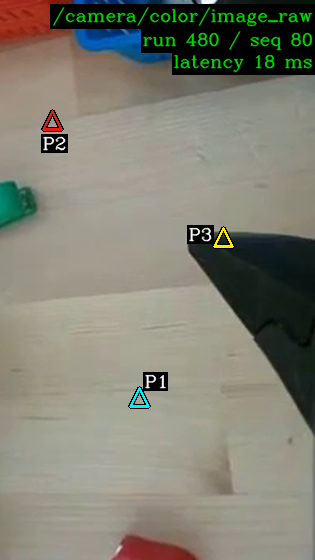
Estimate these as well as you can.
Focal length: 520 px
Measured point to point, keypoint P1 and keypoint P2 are 6 inches apart.
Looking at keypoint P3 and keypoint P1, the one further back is keypoint P1.
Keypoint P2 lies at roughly 10 inches from the camera.
